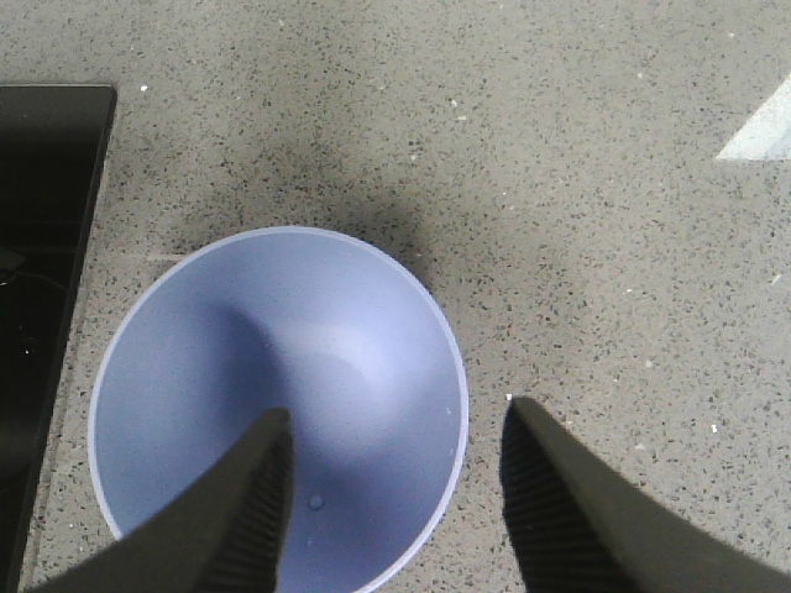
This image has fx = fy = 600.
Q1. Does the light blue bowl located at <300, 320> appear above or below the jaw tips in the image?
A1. In the image, the light blue bowl located at <300, 320> is above the jaw tips.

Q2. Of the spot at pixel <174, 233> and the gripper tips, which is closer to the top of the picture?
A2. The spot at pixel <174, 233> is closer to the top edge than the gripper tips.

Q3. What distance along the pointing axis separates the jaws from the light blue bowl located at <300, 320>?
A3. About 174 mm.

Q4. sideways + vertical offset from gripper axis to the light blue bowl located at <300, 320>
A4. Move 47 mm to the left and 50 mm down.

